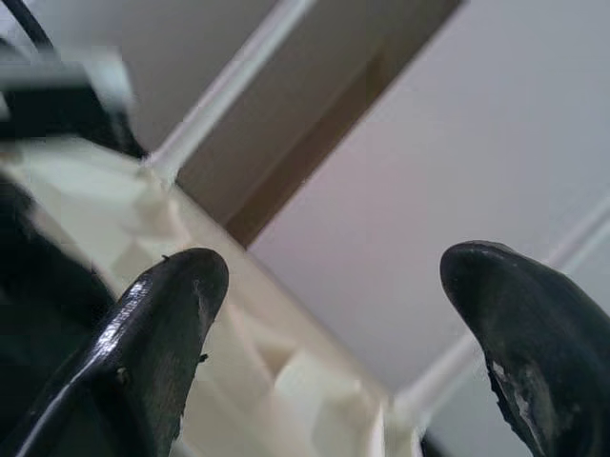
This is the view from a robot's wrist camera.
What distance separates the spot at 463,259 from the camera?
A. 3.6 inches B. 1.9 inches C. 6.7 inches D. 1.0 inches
A.

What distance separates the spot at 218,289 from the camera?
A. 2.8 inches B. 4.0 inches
B.

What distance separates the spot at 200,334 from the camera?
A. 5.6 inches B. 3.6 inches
B.

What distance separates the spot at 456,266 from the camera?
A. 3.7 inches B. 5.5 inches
A.

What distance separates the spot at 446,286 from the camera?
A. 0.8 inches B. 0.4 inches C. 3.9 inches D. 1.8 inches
C.

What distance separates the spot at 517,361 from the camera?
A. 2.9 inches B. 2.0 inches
A.

